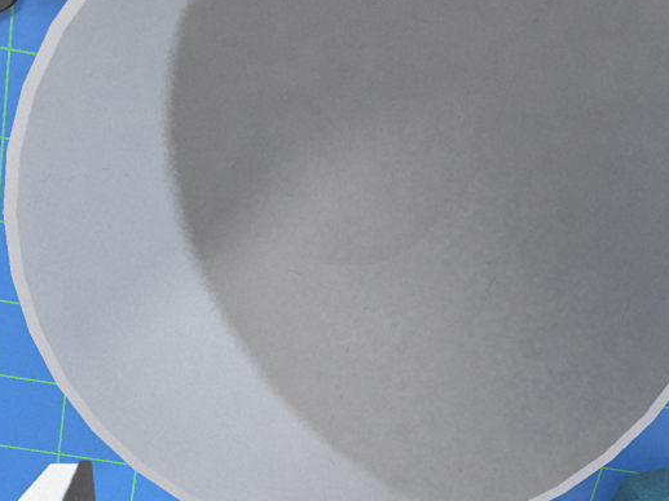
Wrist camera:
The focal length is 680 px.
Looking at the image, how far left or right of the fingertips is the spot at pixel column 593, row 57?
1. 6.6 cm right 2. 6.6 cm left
1.
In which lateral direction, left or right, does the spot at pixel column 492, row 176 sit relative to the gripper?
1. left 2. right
2.
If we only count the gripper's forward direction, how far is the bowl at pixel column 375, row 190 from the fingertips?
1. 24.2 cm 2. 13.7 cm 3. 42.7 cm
2.
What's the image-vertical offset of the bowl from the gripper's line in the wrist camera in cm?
0.5 cm up
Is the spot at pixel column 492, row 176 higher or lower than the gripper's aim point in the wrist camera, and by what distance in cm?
1.1 cm up
